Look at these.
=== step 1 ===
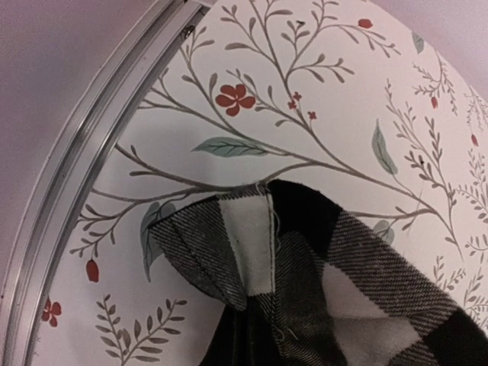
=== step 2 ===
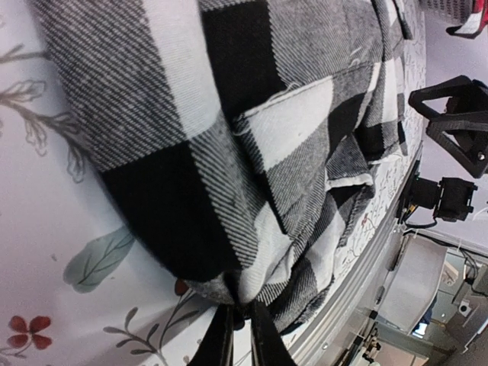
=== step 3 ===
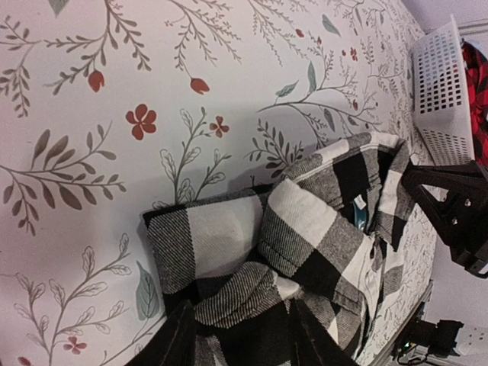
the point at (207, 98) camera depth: 14.2 cm.
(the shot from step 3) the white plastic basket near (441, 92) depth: 31.1 cm.
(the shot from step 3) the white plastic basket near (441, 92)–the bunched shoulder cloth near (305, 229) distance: 37.8 cm.
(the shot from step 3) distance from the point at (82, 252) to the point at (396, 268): 28.5 cm.
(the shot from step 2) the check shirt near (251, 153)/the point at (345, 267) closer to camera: The check shirt near (251, 153).
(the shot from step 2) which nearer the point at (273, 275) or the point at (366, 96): The point at (273, 275).
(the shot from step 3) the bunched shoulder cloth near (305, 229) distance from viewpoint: 12.3 cm.
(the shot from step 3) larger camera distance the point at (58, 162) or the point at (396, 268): The point at (396, 268).
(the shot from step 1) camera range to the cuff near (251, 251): 9.8 cm.
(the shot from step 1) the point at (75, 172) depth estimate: 11.0 cm.
